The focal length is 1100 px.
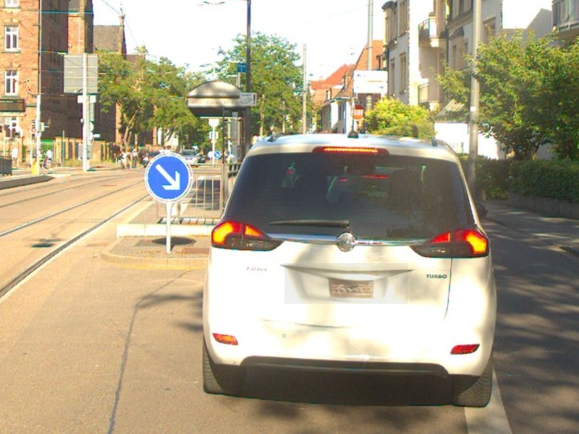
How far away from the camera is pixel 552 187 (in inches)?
1067

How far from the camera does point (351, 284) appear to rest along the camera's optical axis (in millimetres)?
6298

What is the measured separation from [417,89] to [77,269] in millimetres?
54194

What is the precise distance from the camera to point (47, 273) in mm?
13856

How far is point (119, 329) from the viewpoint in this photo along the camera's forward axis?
951 centimetres

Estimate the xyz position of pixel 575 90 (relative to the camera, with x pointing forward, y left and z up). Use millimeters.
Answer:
(27728, -7301, 3070)

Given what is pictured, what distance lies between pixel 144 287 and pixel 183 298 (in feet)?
3.39

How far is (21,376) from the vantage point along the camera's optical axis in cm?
764

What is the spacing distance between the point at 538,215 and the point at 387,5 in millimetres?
50581

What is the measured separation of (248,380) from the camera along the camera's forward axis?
626 cm

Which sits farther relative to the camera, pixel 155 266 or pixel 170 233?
pixel 170 233

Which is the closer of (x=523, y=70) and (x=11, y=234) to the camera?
(x=11, y=234)

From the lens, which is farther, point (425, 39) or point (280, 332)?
point (425, 39)

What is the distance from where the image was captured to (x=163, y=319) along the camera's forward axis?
996 cm

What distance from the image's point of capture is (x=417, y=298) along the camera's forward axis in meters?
6.25

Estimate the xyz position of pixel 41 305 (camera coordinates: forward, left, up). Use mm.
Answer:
(10991, 2462, -834)

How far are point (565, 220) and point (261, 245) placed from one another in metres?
19.3

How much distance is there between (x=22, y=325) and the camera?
9704 millimetres

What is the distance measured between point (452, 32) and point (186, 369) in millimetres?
56696

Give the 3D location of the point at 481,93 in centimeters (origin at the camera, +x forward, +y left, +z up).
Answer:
(3481, -614, 377)

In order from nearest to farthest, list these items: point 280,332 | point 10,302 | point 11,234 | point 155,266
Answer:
1. point 280,332
2. point 10,302
3. point 155,266
4. point 11,234

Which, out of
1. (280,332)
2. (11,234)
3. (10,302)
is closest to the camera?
(280,332)

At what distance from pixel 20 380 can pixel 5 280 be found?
19.1ft
